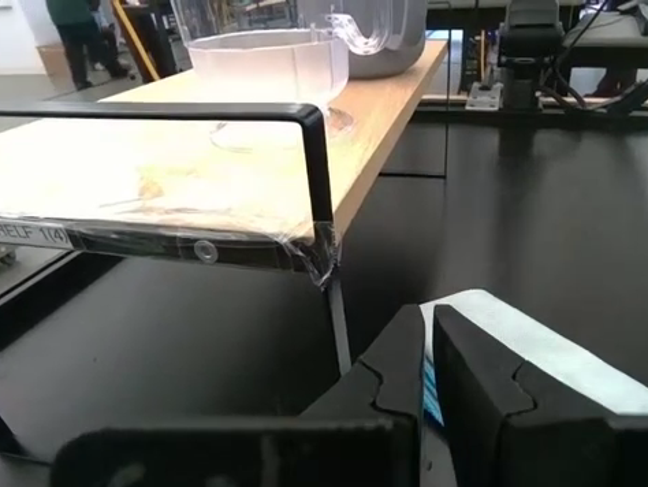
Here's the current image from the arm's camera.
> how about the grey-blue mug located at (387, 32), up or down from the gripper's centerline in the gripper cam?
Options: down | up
up
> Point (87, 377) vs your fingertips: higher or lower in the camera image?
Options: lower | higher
lower
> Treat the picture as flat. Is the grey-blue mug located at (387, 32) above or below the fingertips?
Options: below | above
above
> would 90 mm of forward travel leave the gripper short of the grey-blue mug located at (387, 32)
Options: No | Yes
Yes
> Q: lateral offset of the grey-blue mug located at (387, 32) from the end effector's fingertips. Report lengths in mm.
Left: 11 mm
